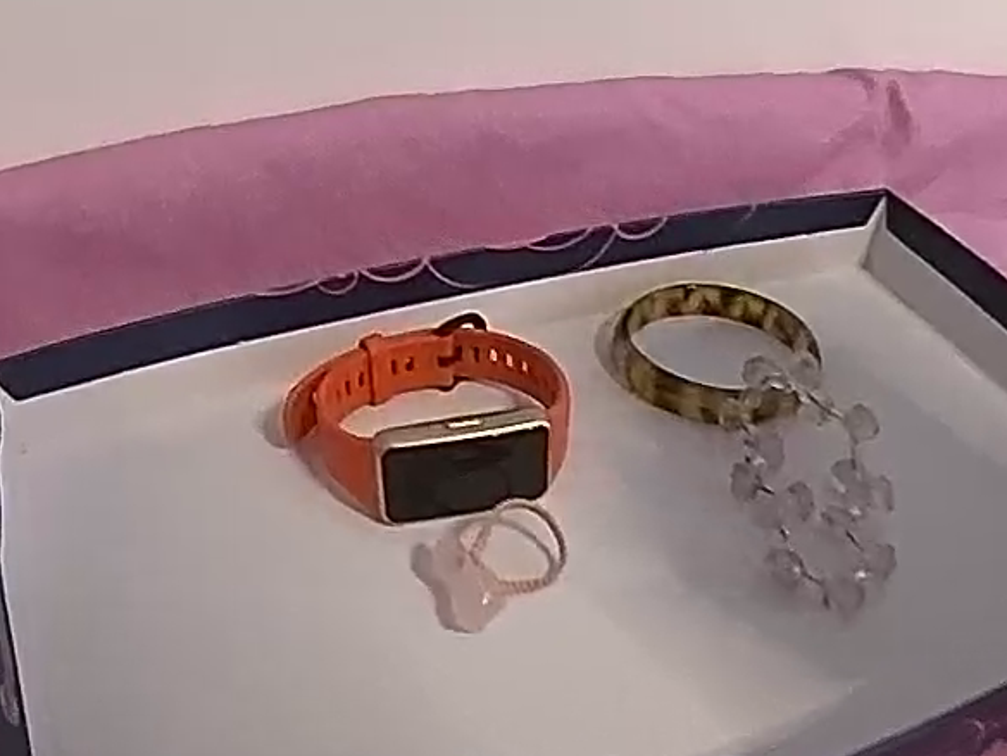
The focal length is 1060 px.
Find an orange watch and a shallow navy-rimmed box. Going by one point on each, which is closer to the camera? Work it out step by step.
Orange watch: pixel (433, 470), depth ≈ 24.6 cm
Shallow navy-rimmed box: pixel (231, 720), depth ≈ 21.0 cm
Depths: 21.0 < 24.6
Closer to the camera: shallow navy-rimmed box
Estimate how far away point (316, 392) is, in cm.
26.2
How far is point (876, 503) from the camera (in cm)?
27.4
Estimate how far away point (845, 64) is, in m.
0.419
